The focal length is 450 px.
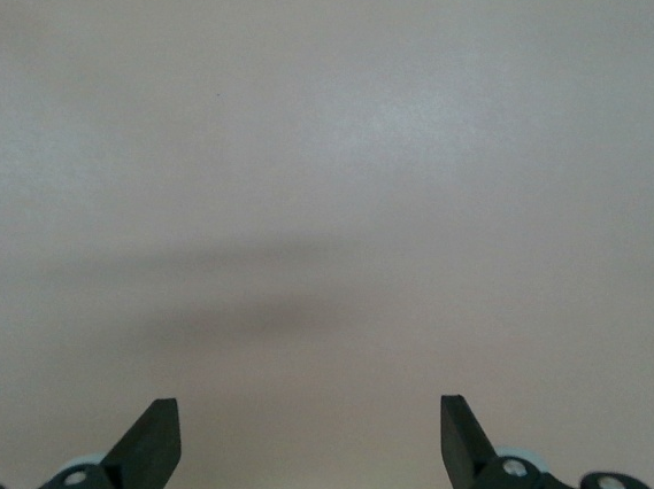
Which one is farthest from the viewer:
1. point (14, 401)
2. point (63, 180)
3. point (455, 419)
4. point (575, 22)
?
point (14, 401)

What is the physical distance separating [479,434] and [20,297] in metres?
0.700

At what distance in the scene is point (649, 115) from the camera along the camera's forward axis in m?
0.576

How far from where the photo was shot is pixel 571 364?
0.635 meters

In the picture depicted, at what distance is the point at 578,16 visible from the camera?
21.99 inches

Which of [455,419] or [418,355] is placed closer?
[455,419]

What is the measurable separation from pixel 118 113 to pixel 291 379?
436mm

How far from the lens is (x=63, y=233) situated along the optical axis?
0.620m

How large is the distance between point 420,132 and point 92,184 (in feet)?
1.466

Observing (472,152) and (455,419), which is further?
(472,152)

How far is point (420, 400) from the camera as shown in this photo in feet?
2.128

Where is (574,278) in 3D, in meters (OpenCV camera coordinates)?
(0.349, 0.048, 0.615)

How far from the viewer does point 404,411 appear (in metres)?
0.652

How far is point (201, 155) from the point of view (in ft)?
1.966

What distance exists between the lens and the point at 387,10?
56.3 cm

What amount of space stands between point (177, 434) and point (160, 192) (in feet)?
1.639

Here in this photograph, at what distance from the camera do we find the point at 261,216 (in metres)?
0.611

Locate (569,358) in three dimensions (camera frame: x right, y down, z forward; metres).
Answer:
(0.354, 0.167, 0.634)

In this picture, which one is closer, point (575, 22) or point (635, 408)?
point (575, 22)

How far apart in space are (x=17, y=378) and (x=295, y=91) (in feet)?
1.877

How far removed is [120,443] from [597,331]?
0.677m

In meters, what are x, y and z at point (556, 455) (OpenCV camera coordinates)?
(0.348, 0.320, 0.659)

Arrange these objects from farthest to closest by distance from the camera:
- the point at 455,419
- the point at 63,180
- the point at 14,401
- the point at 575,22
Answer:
the point at 14,401, the point at 63,180, the point at 575,22, the point at 455,419
